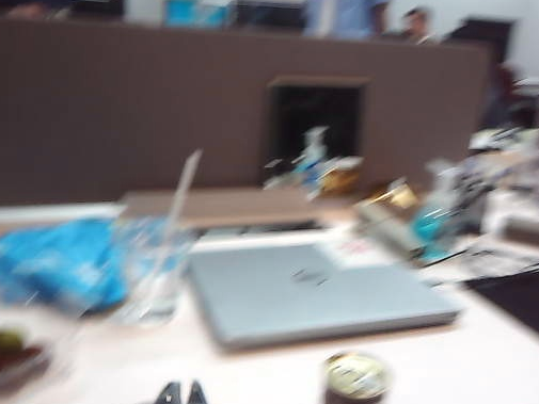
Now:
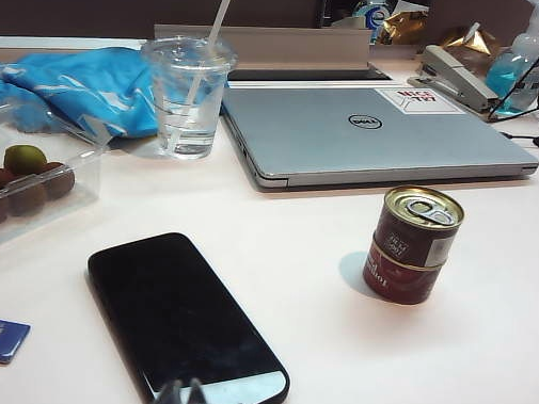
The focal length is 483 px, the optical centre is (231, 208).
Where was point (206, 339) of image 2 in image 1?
out of view
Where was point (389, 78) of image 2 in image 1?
[330, 227]
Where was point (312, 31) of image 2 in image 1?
[260, 192]
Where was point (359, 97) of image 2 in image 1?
[301, 254]
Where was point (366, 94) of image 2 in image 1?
[307, 251]
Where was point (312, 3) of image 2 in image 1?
[259, 168]
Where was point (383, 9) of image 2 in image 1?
[319, 165]
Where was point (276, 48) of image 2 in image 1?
[231, 207]
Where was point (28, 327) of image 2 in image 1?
out of view
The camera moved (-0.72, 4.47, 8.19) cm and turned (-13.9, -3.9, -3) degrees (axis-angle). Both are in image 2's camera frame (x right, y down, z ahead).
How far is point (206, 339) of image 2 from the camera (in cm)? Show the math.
Match in image 1: out of view, so can't triangulate
Estimated depth ≈ 30.7 cm
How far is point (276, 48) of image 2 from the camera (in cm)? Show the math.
Match in image 1: (231, 207)
Lens distortion: small
With the camera's turn undone = (231, 207) rotated by (13.9, 3.9, 3) degrees = (268, 88)
Parallax in y = 88 − 48 = 40 px
Pixels from centre = 88 − 208 = -120 px
Depth = (focal length × move down − pixels from centre × move ahead) / parallax = (483 × 4.47 − (-120) × 8.19) / 40 = (2159.01 − (-982.8)) / 40 = 3141.81 / 40 = 78.5 cm
